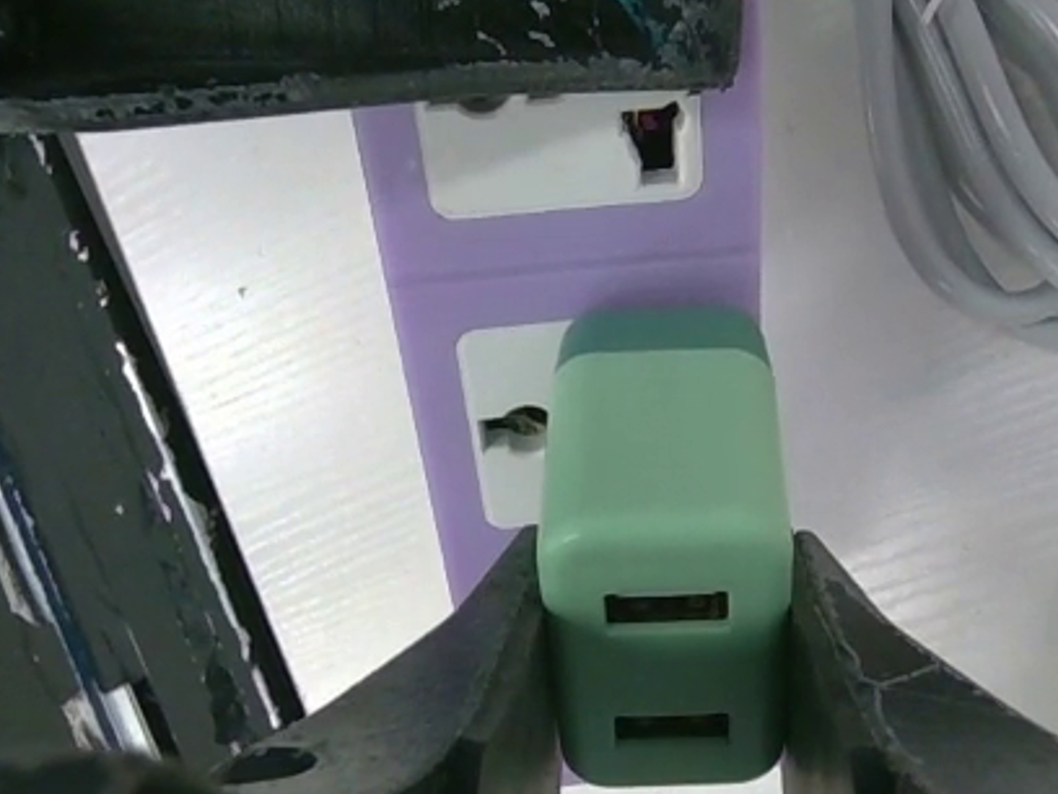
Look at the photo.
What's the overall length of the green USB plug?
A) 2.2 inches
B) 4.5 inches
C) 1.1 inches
A)
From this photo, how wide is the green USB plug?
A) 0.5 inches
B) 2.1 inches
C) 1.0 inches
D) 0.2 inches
C)
